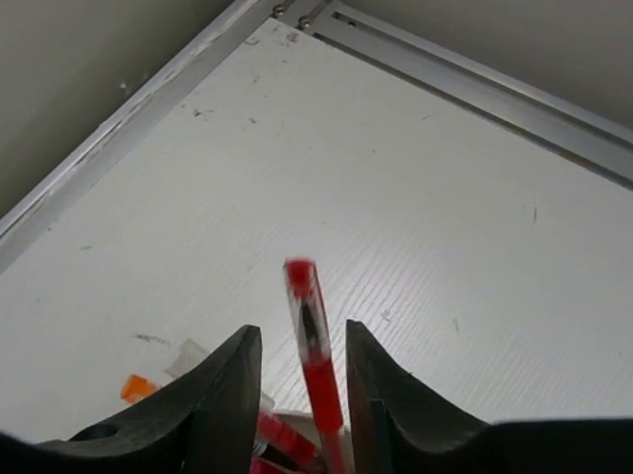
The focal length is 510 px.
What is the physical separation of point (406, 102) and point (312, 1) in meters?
0.15

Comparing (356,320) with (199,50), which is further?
(199,50)

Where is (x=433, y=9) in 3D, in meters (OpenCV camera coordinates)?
(0.094, -0.182, 0.418)

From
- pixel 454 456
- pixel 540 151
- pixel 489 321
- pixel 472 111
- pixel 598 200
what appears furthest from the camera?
pixel 472 111

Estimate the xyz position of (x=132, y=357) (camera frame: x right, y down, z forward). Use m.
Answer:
(-0.113, 0.074, 0.309)

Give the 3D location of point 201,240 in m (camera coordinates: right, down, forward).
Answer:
(-0.077, 0.002, 0.343)

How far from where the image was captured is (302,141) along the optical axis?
37.4cm

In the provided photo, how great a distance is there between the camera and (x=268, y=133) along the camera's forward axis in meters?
0.38

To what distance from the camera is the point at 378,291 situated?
313mm

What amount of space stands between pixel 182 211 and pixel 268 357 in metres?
0.12

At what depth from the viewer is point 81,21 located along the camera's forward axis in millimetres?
383

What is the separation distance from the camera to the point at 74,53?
391 millimetres

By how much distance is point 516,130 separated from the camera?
0.38 meters

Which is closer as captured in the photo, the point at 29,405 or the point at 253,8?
the point at 29,405

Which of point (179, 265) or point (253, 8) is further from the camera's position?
point (253, 8)

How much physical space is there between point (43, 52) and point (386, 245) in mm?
279

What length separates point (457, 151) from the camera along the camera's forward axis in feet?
1.17

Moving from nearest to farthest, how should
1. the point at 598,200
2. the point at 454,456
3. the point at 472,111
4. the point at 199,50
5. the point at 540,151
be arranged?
the point at 454,456, the point at 598,200, the point at 540,151, the point at 472,111, the point at 199,50

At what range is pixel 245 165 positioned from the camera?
0.37 m

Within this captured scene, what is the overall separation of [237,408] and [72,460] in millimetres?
60

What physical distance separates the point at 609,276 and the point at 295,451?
0.741 feet

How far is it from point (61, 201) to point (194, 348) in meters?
0.16

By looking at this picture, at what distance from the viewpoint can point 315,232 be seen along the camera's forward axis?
337mm
